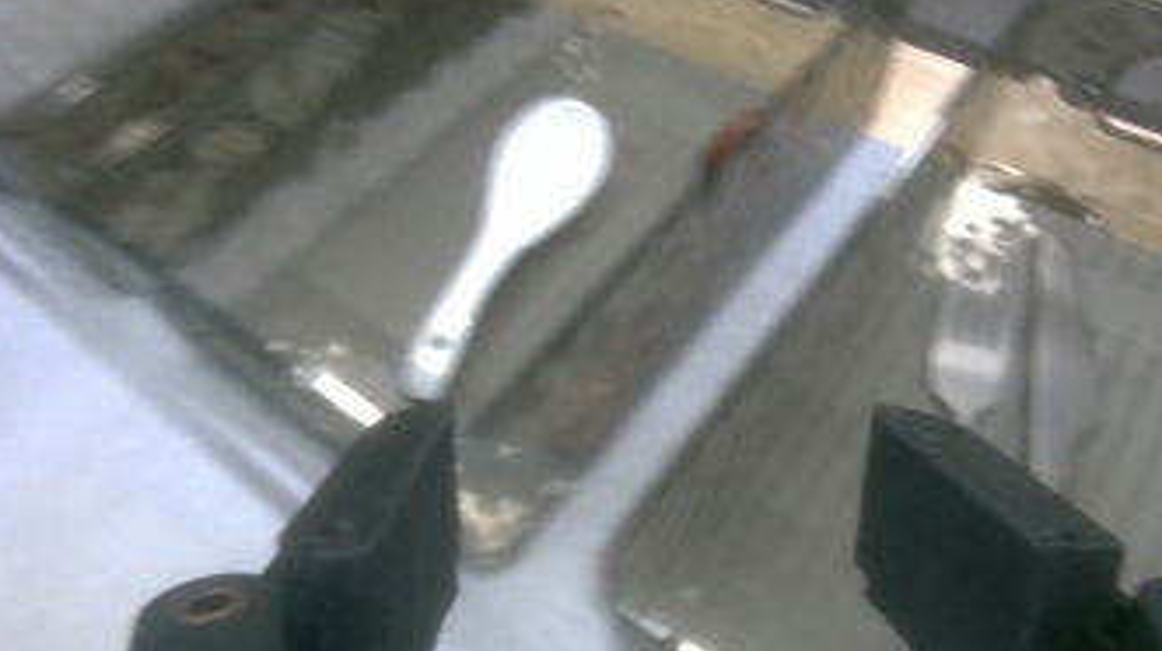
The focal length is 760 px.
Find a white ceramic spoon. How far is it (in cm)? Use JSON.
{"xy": [551, 152], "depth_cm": 29.2}
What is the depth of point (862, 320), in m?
0.270
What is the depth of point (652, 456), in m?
0.246
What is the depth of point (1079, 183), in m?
0.290
